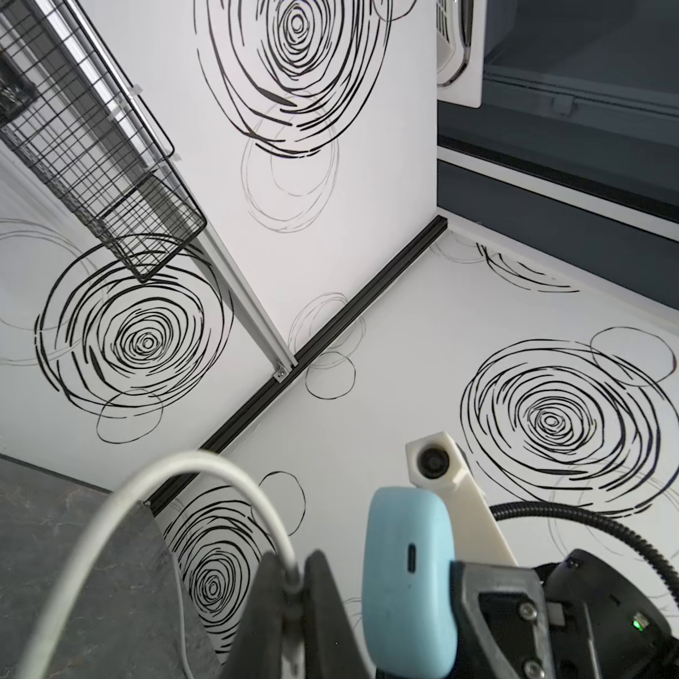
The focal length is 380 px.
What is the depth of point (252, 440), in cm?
85.9
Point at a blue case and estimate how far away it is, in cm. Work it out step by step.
Position in the image: (409, 626)
Edges: (362, 584), (449, 582)
Span in the image = √((449 - 362)² + (584 - 582)²) = 87 px
Physical span ≈ 2.9 cm
Distance = focal length · physical span / span in the image = 380 · 2.9 / 87 = 12.7 cm
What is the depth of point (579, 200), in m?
1.724
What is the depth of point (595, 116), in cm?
187.0
